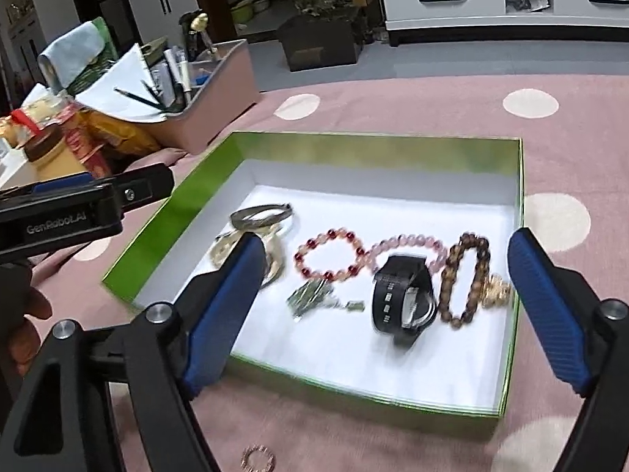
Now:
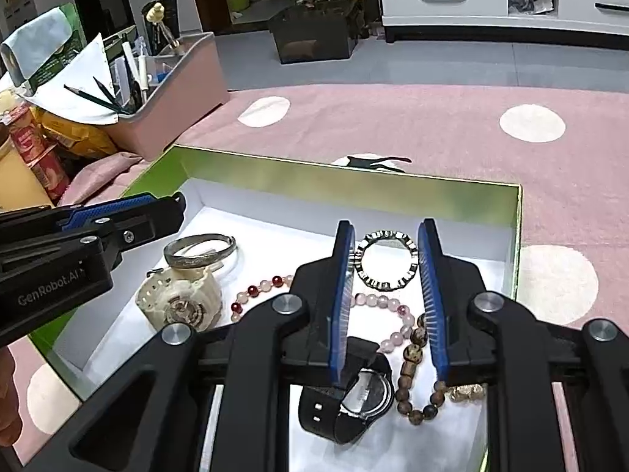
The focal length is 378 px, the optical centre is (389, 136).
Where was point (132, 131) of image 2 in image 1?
[179, 128]
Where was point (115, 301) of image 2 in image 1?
[185, 261]
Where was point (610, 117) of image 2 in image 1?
[598, 95]
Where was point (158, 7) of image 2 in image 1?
[202, 16]
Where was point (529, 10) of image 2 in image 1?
[526, 8]
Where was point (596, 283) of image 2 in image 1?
[589, 220]
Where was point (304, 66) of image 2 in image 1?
[315, 71]
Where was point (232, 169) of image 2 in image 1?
[284, 147]
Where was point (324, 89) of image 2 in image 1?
[348, 85]
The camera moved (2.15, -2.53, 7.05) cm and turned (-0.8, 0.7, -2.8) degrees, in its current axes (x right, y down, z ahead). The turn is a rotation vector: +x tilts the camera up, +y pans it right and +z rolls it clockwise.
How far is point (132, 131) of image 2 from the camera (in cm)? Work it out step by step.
In image 1: (179, 128)
Lens distortion: too large to triangulate
Estimated depth ≈ 37.5 cm
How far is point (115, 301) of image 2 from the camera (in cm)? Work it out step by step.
In image 1: (185, 261)
Lens distortion: too large to triangulate
Estimated depth ≈ 21.5 cm
